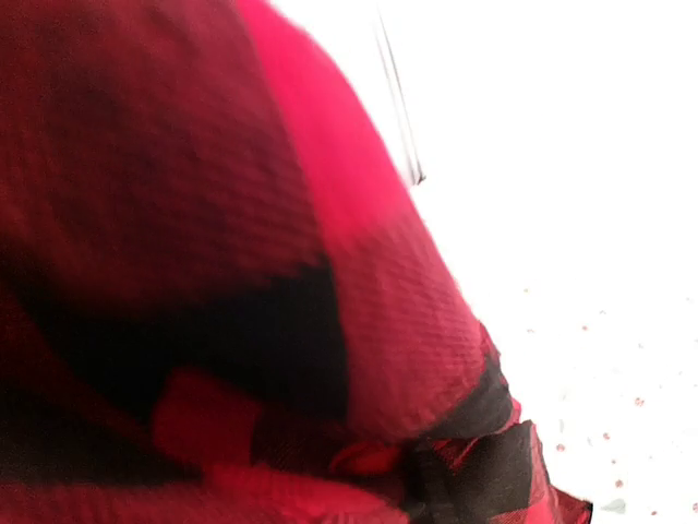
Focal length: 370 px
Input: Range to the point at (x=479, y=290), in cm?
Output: The distance from the camera to the point at (x=479, y=290) is 52.7 centimetres.
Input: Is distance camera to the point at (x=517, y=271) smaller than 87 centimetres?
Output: Yes.
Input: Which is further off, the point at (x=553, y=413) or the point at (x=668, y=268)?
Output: Of the pair the point at (x=553, y=413) and the point at (x=668, y=268), the one farther out is the point at (x=668, y=268).
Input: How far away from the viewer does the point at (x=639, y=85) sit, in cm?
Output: The point at (x=639, y=85) appears at a camera distance of 34.0 centimetres.
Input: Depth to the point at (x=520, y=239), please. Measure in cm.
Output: Measured from the camera, the point at (x=520, y=239) is 58.4 centimetres away.
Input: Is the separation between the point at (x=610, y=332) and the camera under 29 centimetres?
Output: No.
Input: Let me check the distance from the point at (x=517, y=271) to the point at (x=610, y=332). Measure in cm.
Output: The straight-line distance between the point at (x=517, y=271) and the point at (x=610, y=332) is 17.7 centimetres.
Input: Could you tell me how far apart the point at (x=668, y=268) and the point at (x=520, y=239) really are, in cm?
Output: The point at (x=668, y=268) and the point at (x=520, y=239) are 25.8 centimetres apart.
